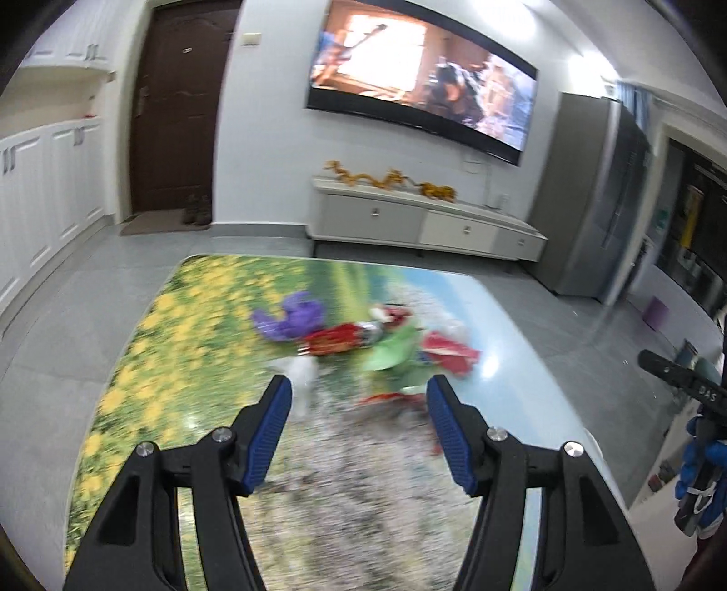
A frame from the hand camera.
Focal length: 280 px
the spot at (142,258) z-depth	1.254 meters
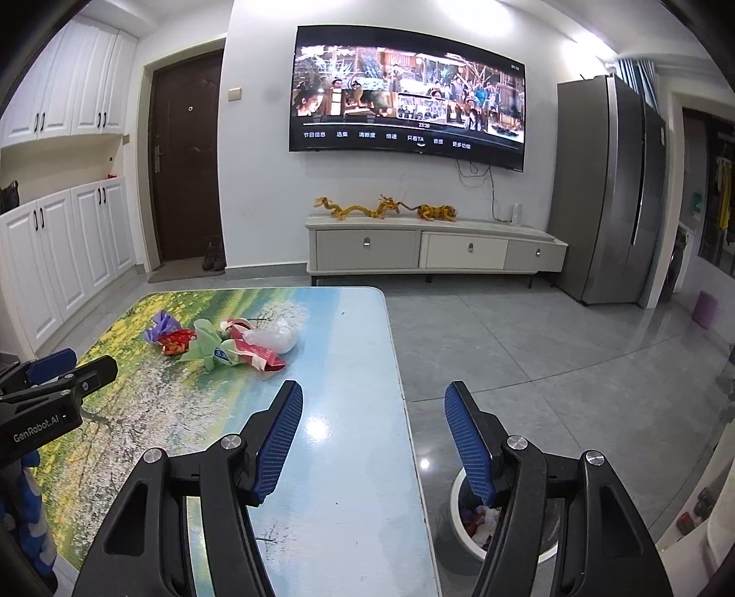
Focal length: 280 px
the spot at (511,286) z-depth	1.845 meters
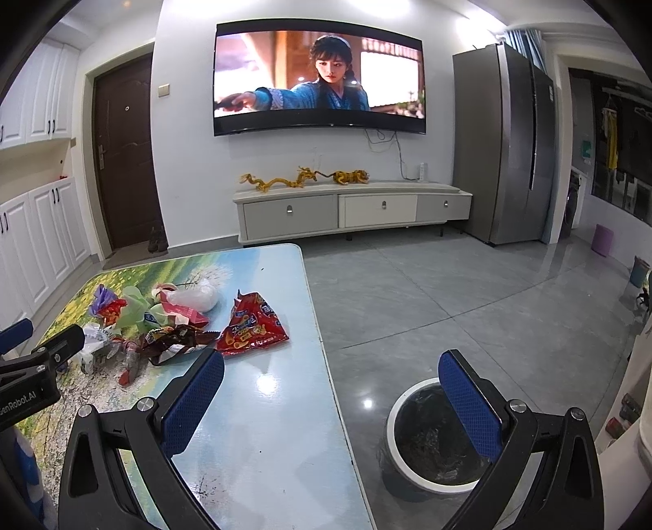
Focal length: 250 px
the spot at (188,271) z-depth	0.444 meters
